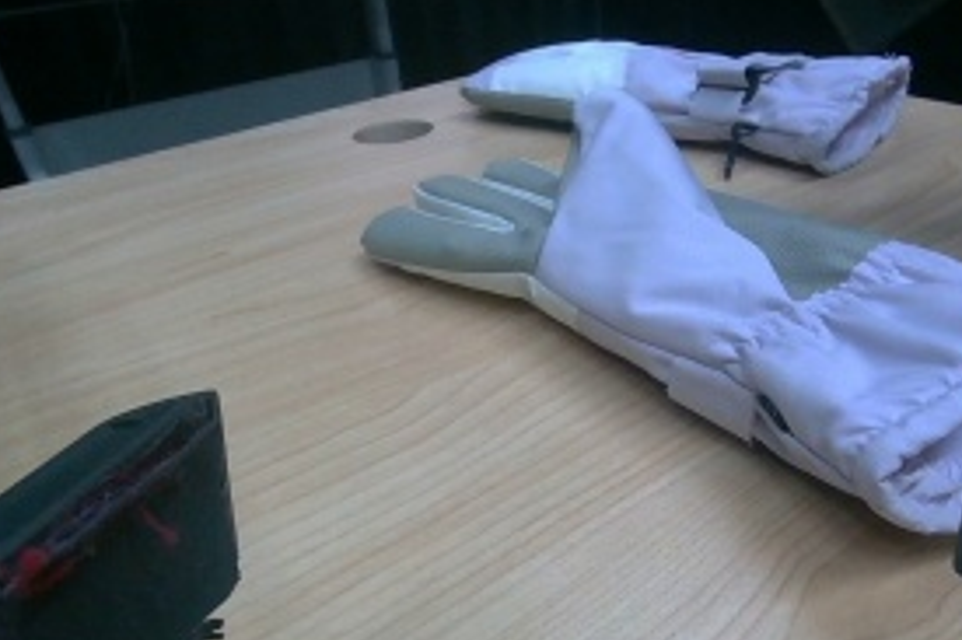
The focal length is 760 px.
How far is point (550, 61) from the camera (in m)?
0.440
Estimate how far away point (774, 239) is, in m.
0.236
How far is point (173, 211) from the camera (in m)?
0.380
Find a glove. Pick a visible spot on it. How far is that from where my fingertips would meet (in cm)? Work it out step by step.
Where the fingertips would meet: pixel (589, 449), depth ≈ 11.4 cm
Glove: pixel (806, 110), depth ≈ 35.1 cm
Ahead = object depth - fingertip depth = 35.1 - 11.4 = 23.7 cm
Right of the fingertips ≈ 12.1 cm
Down from the fingertips ≈ -14.2 cm
Straight-line distance = sqrt(ahead^2 + right^2 + down^2) = sqrt(23.7^2 + 12.1^2 + (-14.2)^2) = 30.2 cm
